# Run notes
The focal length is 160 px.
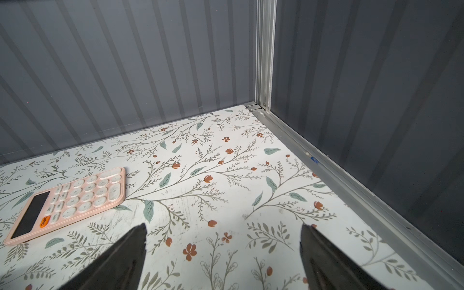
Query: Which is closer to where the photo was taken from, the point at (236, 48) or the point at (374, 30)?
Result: The point at (374, 30)
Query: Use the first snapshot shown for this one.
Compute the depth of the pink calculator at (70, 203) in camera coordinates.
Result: Approx. 24.8 centimeters
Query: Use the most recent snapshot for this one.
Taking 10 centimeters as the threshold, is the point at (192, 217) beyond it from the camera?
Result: Yep
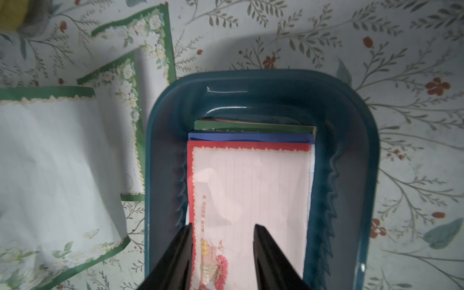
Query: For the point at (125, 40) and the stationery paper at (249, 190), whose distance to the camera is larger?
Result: The point at (125, 40)
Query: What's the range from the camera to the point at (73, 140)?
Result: Approx. 15.1 centimeters
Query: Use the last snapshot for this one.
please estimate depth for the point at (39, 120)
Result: Approx. 14.0 centimeters
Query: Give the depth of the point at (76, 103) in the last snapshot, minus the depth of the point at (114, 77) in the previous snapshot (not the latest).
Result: -24.7 centimeters
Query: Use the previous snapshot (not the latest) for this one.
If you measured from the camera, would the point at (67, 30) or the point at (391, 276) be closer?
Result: The point at (391, 276)
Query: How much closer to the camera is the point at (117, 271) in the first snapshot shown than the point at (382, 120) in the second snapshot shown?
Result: 8.1 centimeters
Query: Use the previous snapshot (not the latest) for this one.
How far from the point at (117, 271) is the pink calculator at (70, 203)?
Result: Approx. 26.6 centimeters
